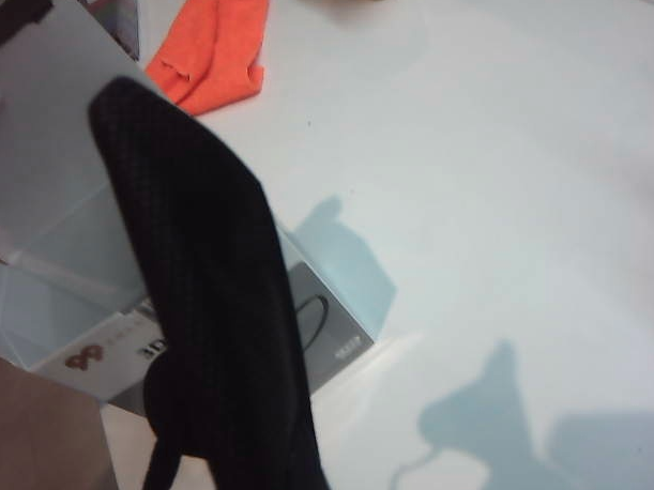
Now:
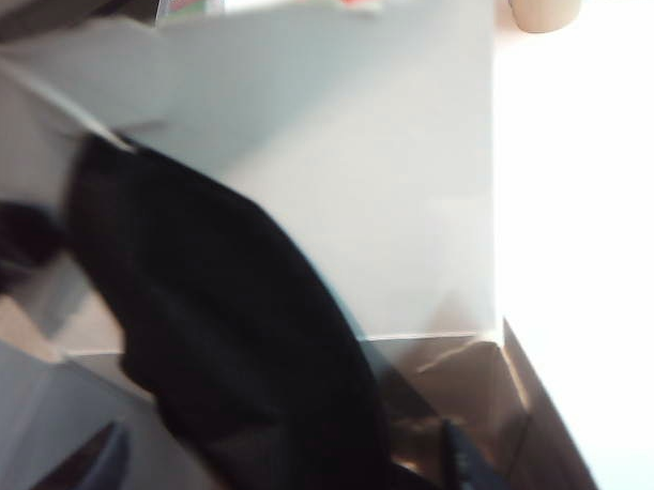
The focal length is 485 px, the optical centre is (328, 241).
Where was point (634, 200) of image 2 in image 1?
[434, 122]
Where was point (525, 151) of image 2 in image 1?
[366, 97]
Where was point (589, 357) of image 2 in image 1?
[396, 233]
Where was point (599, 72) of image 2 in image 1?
[421, 28]
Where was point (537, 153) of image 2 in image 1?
[374, 97]
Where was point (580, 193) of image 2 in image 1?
[400, 122]
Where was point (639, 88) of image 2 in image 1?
[446, 37]
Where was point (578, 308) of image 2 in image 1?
[392, 202]
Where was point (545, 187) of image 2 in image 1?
[378, 122]
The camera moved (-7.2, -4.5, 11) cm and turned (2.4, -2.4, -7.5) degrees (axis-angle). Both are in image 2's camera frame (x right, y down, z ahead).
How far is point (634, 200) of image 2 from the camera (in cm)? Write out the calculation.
Same point in image 1: (434, 122)
Lens distortion: small
Without the rotation = (434, 122) rotated by (-2.4, 2.4, 7.5) degrees = (468, 158)
Shift in x = 468 − 634 = -166 px
Pixels from centre = 468 − 328 = 140 px
Depth = (focal length × move right − pixels from centre × move ahead) ÷ shift = (485 × (-7.2) − 140 × 11) ÷ (-166) = (-3492 − 1540) ÷ (-166) = -5032 ÷ (-166) = 30.3 cm
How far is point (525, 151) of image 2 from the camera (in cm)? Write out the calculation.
Same point in image 1: (366, 97)
Lens distortion: small
Without the rotation = (366, 97) rotated by (-2.4, 2.4, 7.5) degrees = (403, 126)
Shift in x = 403 − 525 = -122 px
Pixels from centre = 403 − 328 = 75 px
Depth = (focal length × move right − pixels from centre × move ahead) ÷ shift = (485 × (-7.2) − 75 × 11) ÷ (-122) = (-3492 − 825) ÷ (-122) = -4317 ÷ (-122) = 35.4 cm
